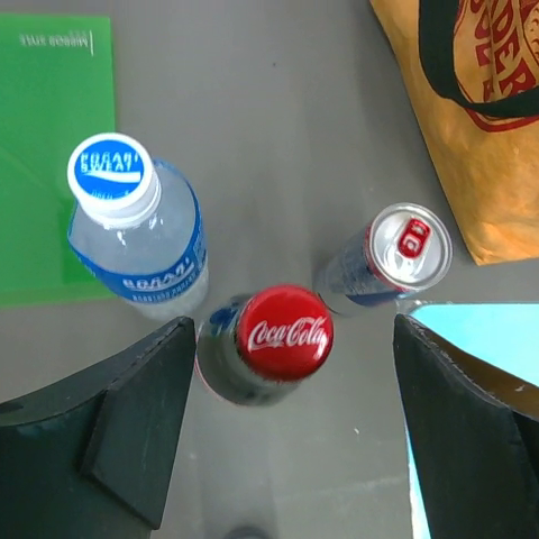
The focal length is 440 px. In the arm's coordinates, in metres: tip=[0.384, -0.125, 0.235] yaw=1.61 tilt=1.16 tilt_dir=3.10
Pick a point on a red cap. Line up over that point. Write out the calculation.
Red cap: at (285, 330)
Where the gripper would land: (292, 326)
Error right in the image ≈ -0.007 m
Error up in the image ≈ -0.007 m
Image right, in the arm's axes = (cos(yaw), sin(yaw)) = (cos(1.61), sin(1.61)) = (-0.039, 0.999)
Image up, in the arm's axes = (-sin(yaw), cos(yaw)) = (-0.999, -0.039)
Move = error right × image right + error up × image up = -0.007 × (-0.039, 0.999) + (-0.007) × (-0.999, -0.039) = (0.007, -0.007) m
New position = tip + move = (0.384, -0.125) + (0.007, -0.007) = (0.391, -0.132) m
Length of the move = √(0.007² + (-0.007)²) = 0.010 m
Already lined up (within 0.02 m)? 0.010 < 0.02, so yes
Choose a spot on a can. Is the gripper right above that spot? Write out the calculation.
Can: at (398, 257)
Where the gripper would land: (292, 326)
Error right in the image ≈ 0.076 m
Error up in the image ≈ 0.054 m
Image right, in the arm's axes = (cos(yaw), sin(yaw)) = (cos(1.61), sin(1.61)) = (-0.039, 0.999)
Image up, in the arm's axes = (-sin(yaw), cos(yaw)) = (-0.999, -0.039)
Move = error right × image right + error up × image up = 0.076 × (-0.039, 0.999) + 0.054 × (-0.999, -0.039) = (-0.057, 0.074) m
New position = tip + move = (0.384, -0.125) + (-0.057, 0.074) = (0.327, -0.051) m
Length of the move = √((-0.057)² + 0.074²) = 0.093 m
Lined up (within 0.02 m)? 0.093 ≥ 0.02, so no
